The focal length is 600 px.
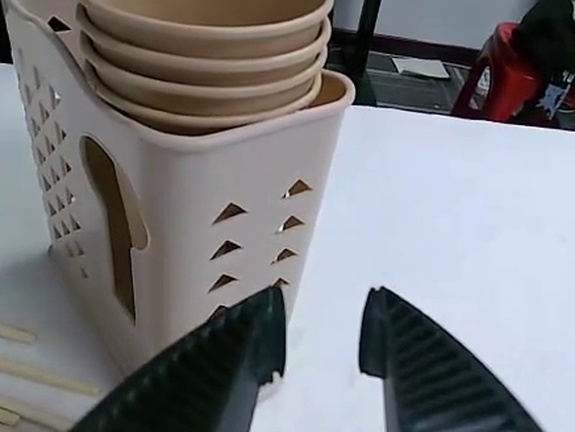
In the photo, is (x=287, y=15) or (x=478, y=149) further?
(x=478, y=149)

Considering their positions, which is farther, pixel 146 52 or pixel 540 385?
pixel 540 385

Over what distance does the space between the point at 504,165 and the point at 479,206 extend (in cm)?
5.9

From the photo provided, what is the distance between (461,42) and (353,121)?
158.7cm

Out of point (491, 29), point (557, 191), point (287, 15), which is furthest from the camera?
point (491, 29)

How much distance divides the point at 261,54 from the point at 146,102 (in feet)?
0.114

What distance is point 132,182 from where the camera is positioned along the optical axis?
18.2 cm

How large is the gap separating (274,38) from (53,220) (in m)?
0.174

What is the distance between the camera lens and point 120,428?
91 mm

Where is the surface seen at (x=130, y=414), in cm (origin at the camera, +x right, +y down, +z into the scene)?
(-2.4, 3.1, 9.5)

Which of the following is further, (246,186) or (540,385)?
(540,385)

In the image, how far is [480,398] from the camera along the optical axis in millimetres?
96

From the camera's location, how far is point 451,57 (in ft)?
6.313

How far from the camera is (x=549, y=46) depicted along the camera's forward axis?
48.03 inches

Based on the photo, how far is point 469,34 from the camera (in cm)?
187.9

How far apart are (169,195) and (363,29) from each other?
153.9 cm

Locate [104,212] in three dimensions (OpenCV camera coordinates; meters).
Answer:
(-0.065, -0.001, 0.217)

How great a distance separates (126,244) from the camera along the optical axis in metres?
0.223

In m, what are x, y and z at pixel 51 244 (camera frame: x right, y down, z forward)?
(-0.120, 0.014, 0.311)

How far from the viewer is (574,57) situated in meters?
1.208

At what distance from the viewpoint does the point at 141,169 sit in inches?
6.86

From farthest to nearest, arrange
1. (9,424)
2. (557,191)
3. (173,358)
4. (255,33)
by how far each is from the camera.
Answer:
(557,191) > (9,424) > (255,33) > (173,358)

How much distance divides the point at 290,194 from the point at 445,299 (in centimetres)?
17.6
